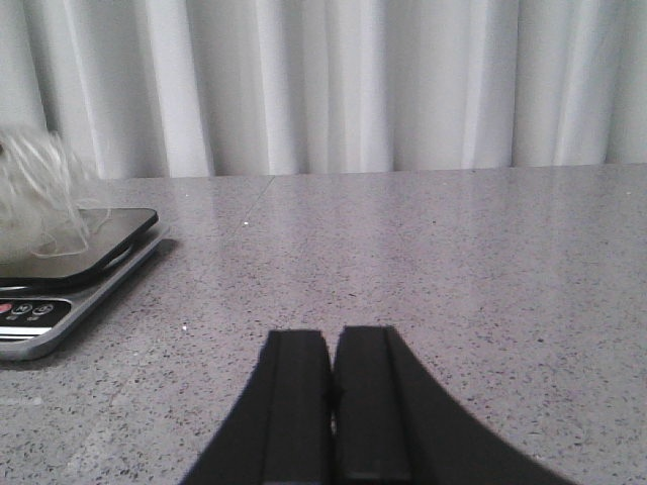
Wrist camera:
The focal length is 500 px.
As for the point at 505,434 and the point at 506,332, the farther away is the point at 506,332.
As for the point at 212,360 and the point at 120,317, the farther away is the point at 120,317.
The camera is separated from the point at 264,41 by 658mm.
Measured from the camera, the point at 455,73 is 668mm away.
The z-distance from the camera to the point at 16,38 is 689mm.
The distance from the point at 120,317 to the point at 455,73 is 525mm.
